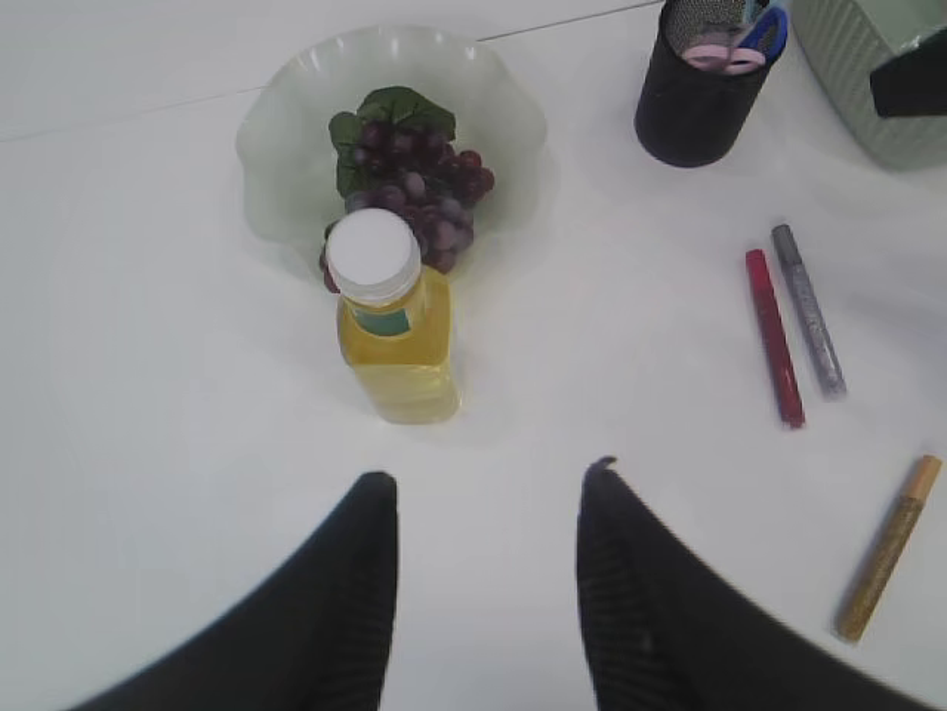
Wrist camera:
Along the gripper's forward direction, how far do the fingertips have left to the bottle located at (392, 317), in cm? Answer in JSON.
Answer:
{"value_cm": 22.4}
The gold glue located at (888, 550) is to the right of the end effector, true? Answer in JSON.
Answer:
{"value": true}
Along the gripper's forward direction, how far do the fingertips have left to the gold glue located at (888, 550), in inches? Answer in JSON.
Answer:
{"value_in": 10.4}
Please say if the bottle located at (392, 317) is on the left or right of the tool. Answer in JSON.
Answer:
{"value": "left"}
